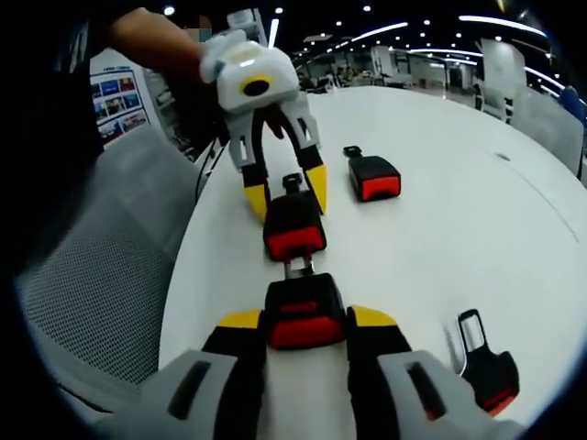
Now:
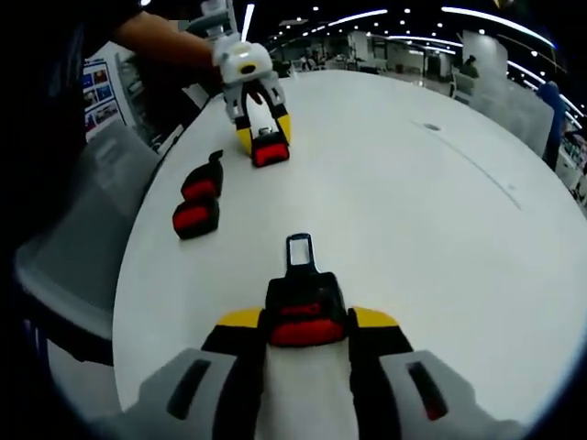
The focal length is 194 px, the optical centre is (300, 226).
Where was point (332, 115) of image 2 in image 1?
[409, 137]
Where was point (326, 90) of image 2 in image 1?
[380, 107]
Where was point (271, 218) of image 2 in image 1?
[411, 281]
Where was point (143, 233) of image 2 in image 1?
[193, 283]
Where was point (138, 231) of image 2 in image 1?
[184, 278]
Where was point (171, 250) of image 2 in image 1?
hidden
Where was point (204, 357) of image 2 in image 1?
on the gripper
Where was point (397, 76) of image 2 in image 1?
[423, 91]
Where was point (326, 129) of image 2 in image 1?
[415, 155]
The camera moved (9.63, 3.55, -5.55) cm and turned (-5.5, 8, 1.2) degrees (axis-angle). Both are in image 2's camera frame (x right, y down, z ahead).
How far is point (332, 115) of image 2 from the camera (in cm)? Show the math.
Same point in image 1: (409, 137)
Lens distortion: too large to triangulate
Depth by eye ≈ 37.8 cm
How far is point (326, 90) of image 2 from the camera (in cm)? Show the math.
Same point in image 1: (380, 107)
Lens distortion: too large to triangulate
Depth by eye ≈ 59.6 cm
